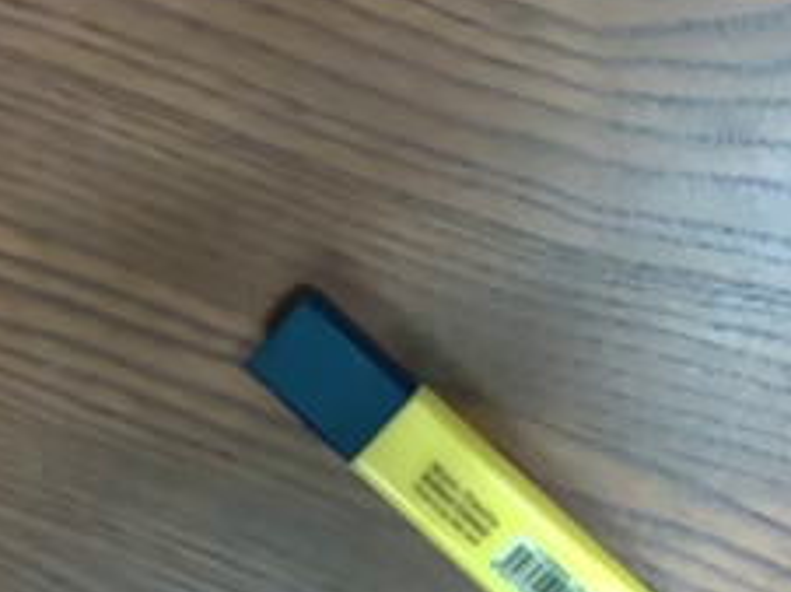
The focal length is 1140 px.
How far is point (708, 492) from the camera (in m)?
0.263
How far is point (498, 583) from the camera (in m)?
0.255
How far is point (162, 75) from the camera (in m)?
0.263
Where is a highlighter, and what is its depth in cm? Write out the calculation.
Location: (530, 558)
Edge pixels: (423, 535), (499, 453)
Span in the image = sqrt((499 - 423)^2 + (535 - 453)^2) = 112 px
Real span: about 2.5 cm
Distance = focal length * real span / span in the image = 1140 * 2.5 / 112 = 25.4 cm
